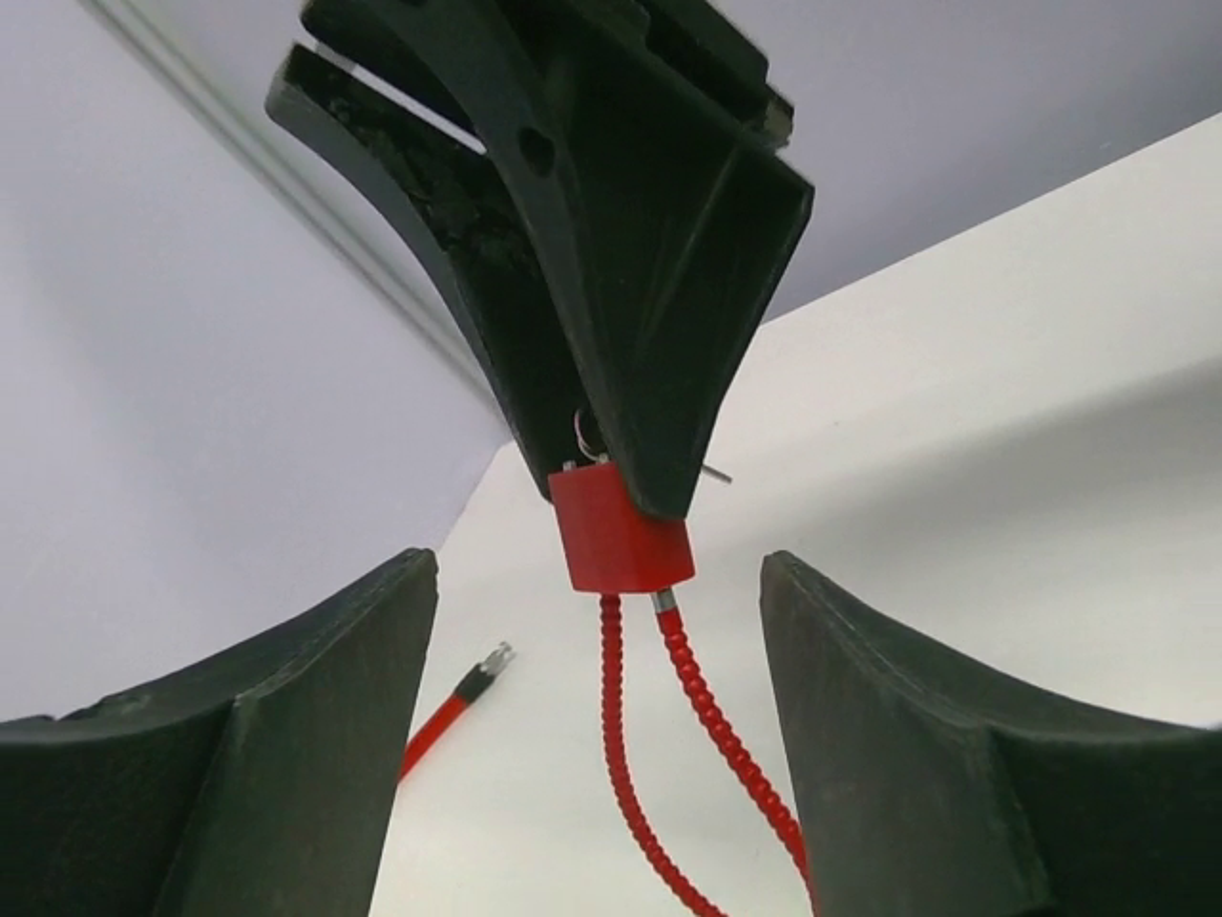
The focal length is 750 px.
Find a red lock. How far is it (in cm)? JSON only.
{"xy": [621, 553], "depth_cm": 16.3}
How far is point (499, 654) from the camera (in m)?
0.525
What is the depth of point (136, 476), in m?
0.583
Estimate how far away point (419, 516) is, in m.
0.766
